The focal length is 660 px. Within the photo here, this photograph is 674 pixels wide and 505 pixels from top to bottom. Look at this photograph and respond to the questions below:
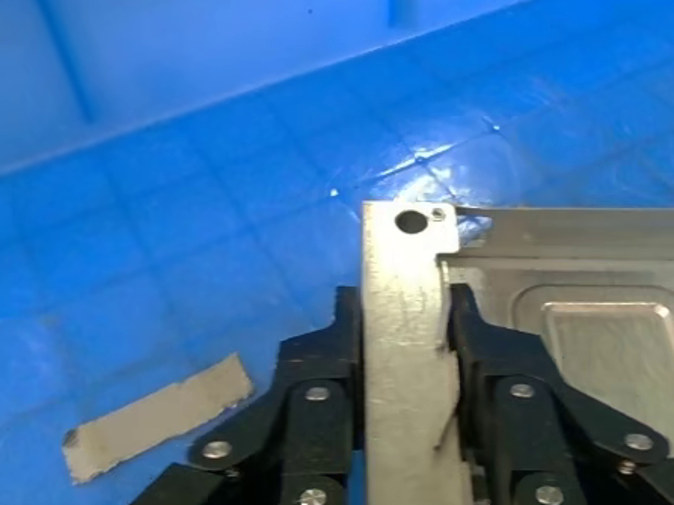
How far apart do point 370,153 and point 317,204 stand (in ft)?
0.171

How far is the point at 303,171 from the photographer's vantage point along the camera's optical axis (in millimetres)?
384

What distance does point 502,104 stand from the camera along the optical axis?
422 mm

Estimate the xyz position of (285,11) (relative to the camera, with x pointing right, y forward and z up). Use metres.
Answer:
(-0.030, 0.407, 0.145)

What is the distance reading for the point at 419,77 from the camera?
44.0cm

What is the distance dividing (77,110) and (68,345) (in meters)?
0.146

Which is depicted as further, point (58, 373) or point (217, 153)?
point (217, 153)

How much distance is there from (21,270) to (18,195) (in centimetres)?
5.7

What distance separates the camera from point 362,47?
1.486 ft

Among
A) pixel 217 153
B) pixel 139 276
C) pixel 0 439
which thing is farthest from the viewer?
pixel 217 153

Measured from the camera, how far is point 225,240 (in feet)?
1.148

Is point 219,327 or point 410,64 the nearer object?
point 219,327

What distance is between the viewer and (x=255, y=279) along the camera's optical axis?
1.089 feet

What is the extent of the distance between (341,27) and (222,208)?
0.154m

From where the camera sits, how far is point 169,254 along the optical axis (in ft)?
1.130

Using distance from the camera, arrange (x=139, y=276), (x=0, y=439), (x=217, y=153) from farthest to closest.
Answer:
(x=217, y=153) > (x=139, y=276) > (x=0, y=439)

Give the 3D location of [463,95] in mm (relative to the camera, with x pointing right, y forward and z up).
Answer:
(82, 428, 101)

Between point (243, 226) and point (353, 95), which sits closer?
point (243, 226)

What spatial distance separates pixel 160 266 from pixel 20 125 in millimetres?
119

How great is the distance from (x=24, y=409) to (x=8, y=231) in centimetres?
11.4

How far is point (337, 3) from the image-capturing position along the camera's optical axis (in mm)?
422

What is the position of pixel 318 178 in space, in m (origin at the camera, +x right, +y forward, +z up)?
(-0.010, 0.380, 0.042)

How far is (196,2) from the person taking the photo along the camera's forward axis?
0.377 m
